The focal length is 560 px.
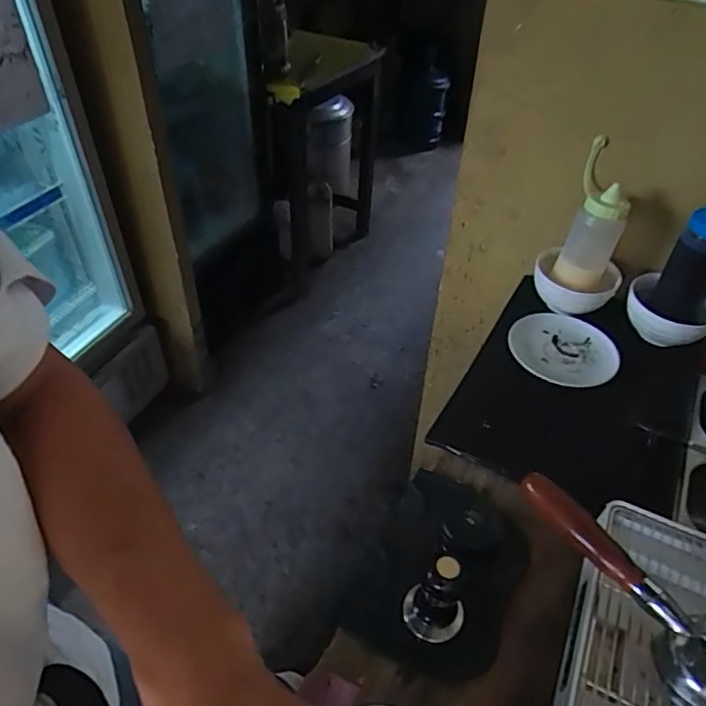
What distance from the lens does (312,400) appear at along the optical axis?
1.793 m

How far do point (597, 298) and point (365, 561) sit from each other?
821mm

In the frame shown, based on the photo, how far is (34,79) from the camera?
104.2 centimetres

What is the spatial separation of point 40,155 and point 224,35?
534 millimetres

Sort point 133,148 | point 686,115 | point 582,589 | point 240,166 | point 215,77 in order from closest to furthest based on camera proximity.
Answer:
point 582,589, point 686,115, point 133,148, point 215,77, point 240,166

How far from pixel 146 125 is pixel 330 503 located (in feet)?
3.263

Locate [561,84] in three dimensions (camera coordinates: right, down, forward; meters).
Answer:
(0.279, -0.359, 0.754)

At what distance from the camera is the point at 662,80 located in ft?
2.342

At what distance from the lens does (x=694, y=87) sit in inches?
28.34

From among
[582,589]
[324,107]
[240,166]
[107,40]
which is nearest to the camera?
[582,589]

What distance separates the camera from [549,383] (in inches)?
30.37

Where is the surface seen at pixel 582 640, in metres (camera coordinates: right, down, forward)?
(0.191, 0.240, 0.462)

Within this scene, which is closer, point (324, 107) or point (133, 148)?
point (133, 148)

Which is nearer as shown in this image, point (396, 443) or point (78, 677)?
point (78, 677)

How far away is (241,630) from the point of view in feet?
0.825

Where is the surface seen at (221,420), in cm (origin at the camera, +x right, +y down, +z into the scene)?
(-39.1, 20.0, 165.2)

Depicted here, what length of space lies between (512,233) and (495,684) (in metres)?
0.789

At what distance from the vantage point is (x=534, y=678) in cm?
47.8

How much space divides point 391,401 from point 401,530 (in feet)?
1.501

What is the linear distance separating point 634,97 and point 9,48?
101.4 cm

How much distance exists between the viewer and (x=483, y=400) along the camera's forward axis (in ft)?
2.652

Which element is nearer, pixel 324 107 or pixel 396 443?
pixel 396 443

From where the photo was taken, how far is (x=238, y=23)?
1.432 m
